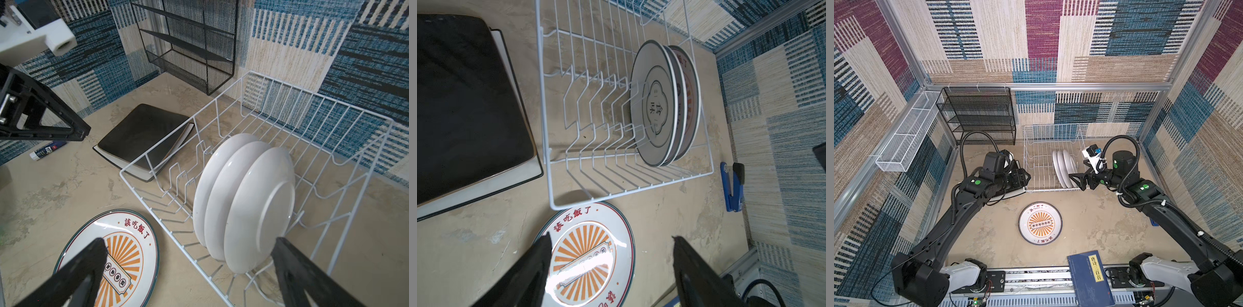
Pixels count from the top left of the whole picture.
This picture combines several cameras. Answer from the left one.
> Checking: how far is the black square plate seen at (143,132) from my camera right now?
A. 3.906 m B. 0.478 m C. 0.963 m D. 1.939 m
B. 0.478 m
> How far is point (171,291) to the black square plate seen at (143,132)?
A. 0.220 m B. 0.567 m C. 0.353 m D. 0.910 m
C. 0.353 m
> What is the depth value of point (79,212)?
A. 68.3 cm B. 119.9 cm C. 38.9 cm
C. 38.9 cm
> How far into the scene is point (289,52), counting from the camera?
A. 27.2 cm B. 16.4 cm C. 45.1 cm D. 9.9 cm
C. 45.1 cm
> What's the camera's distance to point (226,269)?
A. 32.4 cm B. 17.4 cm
A. 32.4 cm
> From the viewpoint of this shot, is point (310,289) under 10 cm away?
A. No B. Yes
B. Yes
